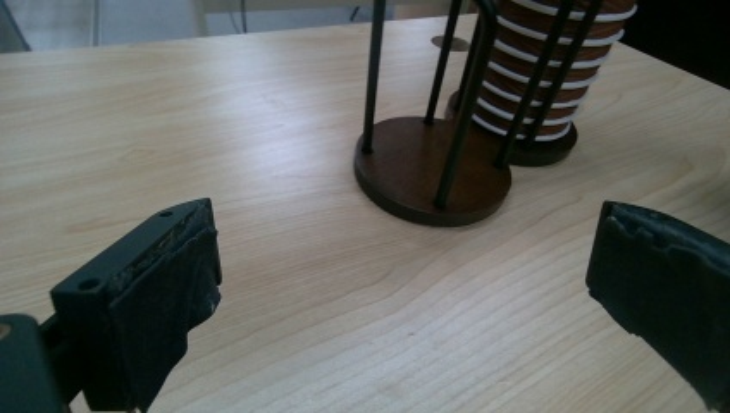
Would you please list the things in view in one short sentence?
I can see two dark gripper fingers, a wood-grain tabletop, a round brown base with dark upright rods, and a brown cylindrical object ringed with white bands.
Which of these is closer to the viewer: pixel (513, 377) or pixel (699, 296)?
pixel (699, 296)
Estimate the distance that separates pixel (513, 377) and the empty holder @ (431, 169). I need it in meters. Leave out the unit.
0.133
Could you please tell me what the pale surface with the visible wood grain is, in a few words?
A light wooden tabletop.
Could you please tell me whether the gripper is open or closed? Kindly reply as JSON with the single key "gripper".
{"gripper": "open"}
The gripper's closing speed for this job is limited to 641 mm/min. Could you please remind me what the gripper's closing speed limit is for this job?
The gripper's closing speed is limited to 641 mm/min.
Camera distance of the empty holder @ (431, 169)? I need it in meters. Leave out the unit.
0.250
